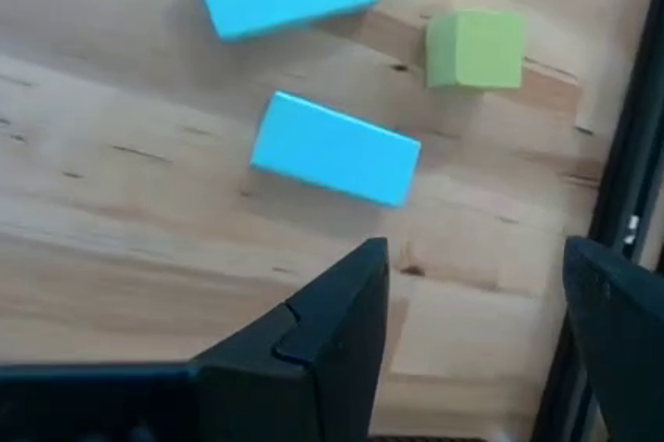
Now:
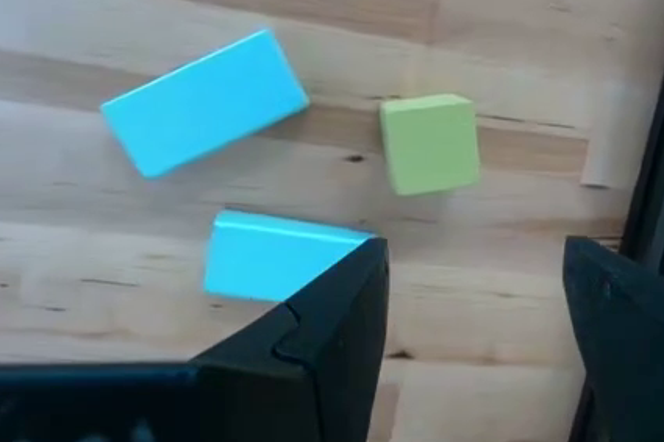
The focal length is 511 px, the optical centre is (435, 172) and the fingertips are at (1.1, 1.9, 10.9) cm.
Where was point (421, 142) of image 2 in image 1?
[481, 43]
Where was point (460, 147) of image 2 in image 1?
[510, 53]
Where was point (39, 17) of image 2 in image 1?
out of view
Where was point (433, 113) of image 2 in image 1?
[495, 19]
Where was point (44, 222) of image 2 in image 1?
[85, 74]
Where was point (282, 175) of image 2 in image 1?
[333, 70]
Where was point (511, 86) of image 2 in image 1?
[531, 30]
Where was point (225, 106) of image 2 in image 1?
out of view
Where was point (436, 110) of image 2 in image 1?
[498, 17]
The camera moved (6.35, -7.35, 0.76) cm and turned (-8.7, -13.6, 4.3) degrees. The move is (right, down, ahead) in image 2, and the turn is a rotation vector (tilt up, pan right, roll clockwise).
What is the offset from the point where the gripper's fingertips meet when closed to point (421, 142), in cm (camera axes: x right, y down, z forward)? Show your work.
Same point in image 1: (481, 43)
Lens distortion: small
Corrected for the turn = (481, 43) rotated by (8.7, 13.6, -4.3) degrees = (600, -61)
Shift in y = -61 - 142 = -203 px
Pixels from centre = -61 - 172 = -233 px
Depth = (focal length * move down - pixels from centre * move ahead) / shift = (511 * (-7.35) - (-233) * 0.76) / (-203) = (-3755.85 - (-177.08)) / (-203) = -3578.77 / (-203) = 17.6 cm
Right of the camera = (x - centre x) * depth / focal length = (421 - 435) * 17.6 / 511 = -0.5 cm
Down from the camera = (y - centre y) * depth / focal length = (142 - 172) * 17.6 / 511 = -1.0 cm
From the fingertips = (right, down, depth) - fingertips = (-0.5, -1.0, 17.6) - (1.1, 1.9, 10.9) = (-1.6, -2.9, 6.7) cm
Between the fingers? no
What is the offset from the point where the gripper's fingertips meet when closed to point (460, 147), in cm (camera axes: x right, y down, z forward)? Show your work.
Same point in image 1: (510, 53)
Lens distortion: small
Corrected for the turn = (510, 53) rotated by (8.7, 13.6, -4.3) degrees = (635, -55)
Shift in y = -55 - 147 = -202 px
Pixels from centre = -55 - 172 = -227 px
Depth = (focal length * move down - pixels from centre * move ahead) / shift = (511 * (-7.35) - (-227) * 0.76) / (-202) = (-3755.85 - (-172.52)) / (-202) = -3583.33 / (-202) = 17.7 cm
Right of the camera = (x - centre x) * depth / focal length = (460 - 435) * 17.7 / 511 = 0.9 cm
Down from the camera = (y - centre y) * depth / focal length = (147 - 172) * 17.7 / 511 = -0.9 cm
From the fingertips = (right, down, depth) - fingertips = (0.9, -0.9, 17.7) - (1.1, 1.9, 10.9) = (-0.2, -2.8, 6.8) cm
Between the fingers? no
